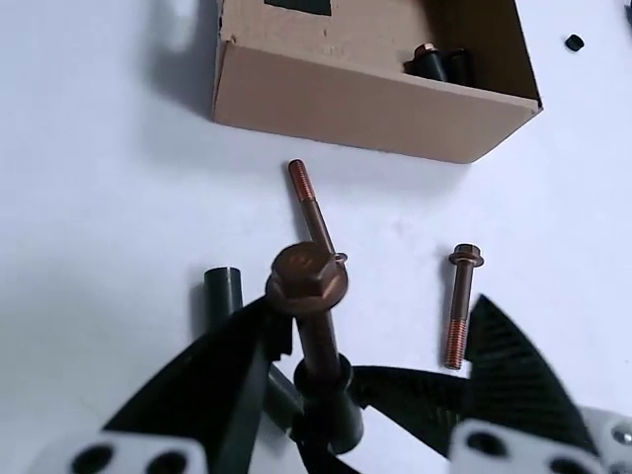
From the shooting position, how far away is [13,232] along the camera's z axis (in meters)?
0.208

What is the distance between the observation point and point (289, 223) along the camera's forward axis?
0.254 m

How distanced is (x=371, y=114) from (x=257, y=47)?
7.8 centimetres

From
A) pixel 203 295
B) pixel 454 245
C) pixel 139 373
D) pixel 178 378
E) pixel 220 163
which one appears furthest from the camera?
pixel 454 245

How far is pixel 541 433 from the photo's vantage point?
0.256 feet

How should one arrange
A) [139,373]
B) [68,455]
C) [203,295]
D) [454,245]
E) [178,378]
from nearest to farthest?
[68,455], [178,378], [139,373], [203,295], [454,245]

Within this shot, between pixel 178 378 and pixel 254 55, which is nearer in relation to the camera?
pixel 178 378

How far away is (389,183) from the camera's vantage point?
28.8 cm

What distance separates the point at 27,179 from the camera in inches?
8.65

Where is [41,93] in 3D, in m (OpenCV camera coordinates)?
(-0.147, -0.077, 0.239)

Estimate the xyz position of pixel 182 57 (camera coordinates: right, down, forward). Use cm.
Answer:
(-8.3, -11.0, 27.7)

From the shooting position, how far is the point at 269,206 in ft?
0.835

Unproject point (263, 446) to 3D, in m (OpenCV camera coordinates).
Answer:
(-0.024, 0.096, 0.205)

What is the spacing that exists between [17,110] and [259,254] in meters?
0.146

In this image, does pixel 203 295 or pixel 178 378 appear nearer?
pixel 178 378

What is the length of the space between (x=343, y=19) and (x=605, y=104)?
0.820ft

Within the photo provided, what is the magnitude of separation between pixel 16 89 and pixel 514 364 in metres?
0.267

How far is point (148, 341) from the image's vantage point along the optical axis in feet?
0.682

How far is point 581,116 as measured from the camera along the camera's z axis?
0.378 meters

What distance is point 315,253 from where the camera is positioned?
107 millimetres

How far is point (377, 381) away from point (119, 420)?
0.282 feet

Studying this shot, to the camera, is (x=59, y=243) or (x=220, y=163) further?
(x=220, y=163)

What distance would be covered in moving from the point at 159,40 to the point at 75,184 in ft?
0.359
